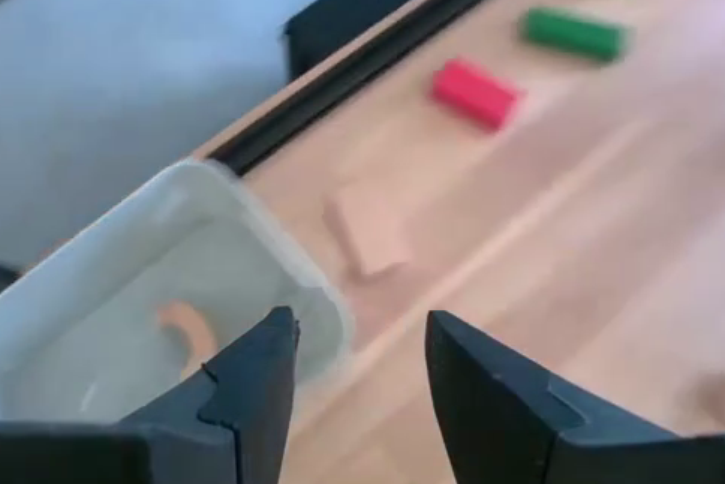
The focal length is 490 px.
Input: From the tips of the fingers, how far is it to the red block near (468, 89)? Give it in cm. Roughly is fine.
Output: 30 centimetres
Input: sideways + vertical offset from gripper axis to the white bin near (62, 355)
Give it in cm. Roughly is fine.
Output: 18 centimetres left / 12 centimetres down
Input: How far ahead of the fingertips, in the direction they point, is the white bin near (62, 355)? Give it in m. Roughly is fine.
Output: 0.18 metres
